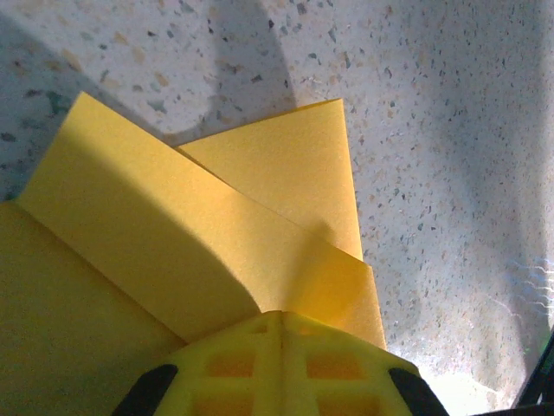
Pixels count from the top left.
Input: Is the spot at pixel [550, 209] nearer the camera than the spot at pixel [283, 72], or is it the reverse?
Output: the spot at pixel [283, 72]
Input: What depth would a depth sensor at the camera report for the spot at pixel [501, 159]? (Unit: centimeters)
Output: 19.7 cm
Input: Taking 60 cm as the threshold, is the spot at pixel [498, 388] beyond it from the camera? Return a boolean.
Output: false
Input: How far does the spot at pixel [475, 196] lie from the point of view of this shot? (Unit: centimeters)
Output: 17.8 cm
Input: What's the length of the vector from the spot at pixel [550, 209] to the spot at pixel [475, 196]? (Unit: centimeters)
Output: 17.3 cm
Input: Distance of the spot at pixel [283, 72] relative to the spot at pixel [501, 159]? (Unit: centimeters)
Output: 17.2 cm
